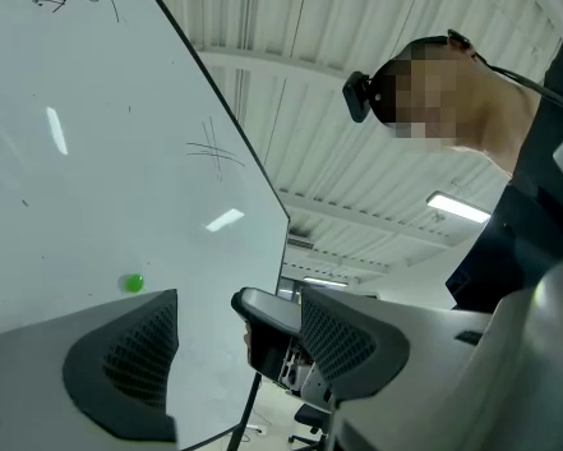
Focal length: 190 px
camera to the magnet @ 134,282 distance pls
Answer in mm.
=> 242
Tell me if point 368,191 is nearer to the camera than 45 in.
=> no
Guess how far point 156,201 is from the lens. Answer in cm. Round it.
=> 28
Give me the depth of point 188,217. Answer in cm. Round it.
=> 35
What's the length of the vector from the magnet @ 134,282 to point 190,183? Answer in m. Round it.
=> 0.21
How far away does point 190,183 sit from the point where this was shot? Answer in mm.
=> 351
